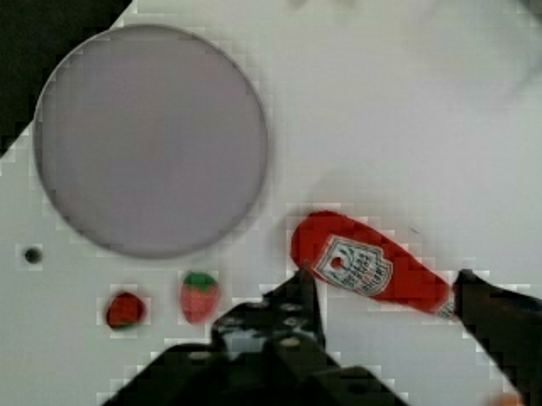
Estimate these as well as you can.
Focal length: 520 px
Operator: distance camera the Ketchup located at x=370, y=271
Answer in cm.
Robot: About 55.6 centimetres
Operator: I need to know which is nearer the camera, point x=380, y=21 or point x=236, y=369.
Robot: Point x=236, y=369
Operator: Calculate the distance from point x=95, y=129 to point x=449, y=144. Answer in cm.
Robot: About 39.6 centimetres
